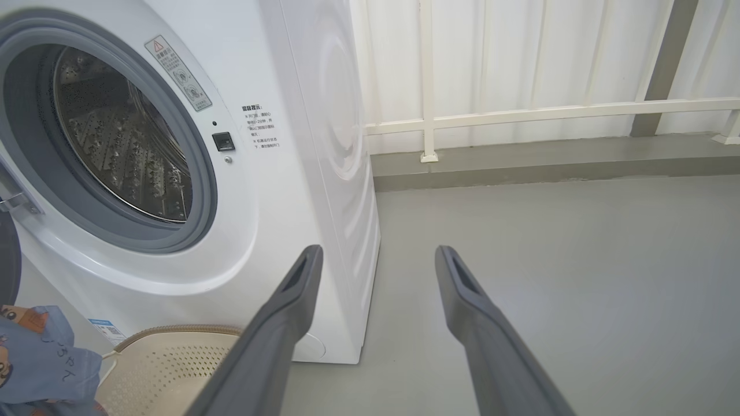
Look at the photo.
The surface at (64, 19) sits twenty-nine centimetres from the camera.
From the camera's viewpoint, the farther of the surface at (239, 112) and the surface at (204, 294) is the surface at (204, 294).
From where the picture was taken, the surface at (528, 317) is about fifty-nine centimetres away.
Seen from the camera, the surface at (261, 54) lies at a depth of twenty-seven centimetres.
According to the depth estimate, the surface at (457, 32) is ninety-eight centimetres from the camera.
